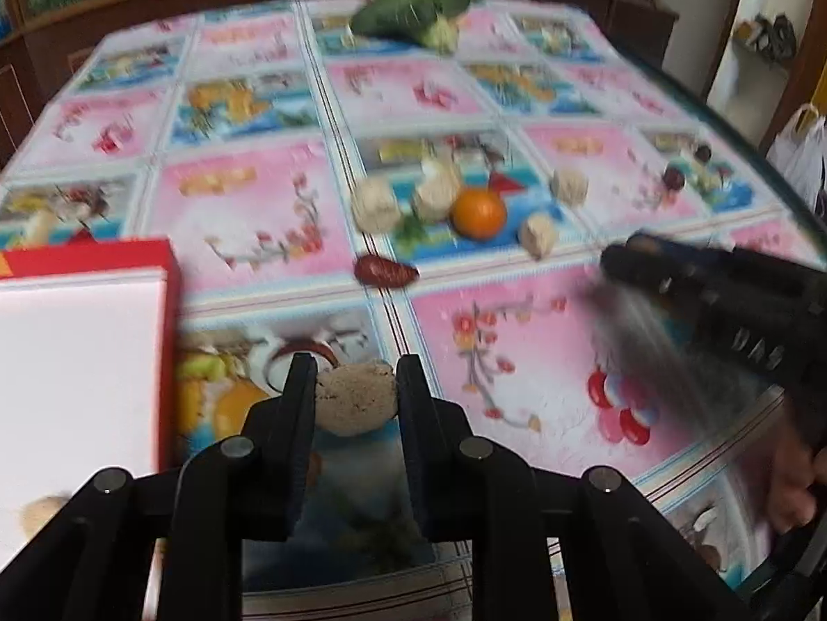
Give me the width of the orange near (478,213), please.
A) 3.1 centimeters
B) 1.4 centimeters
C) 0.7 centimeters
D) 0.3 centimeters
A
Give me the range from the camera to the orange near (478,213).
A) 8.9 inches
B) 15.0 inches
A
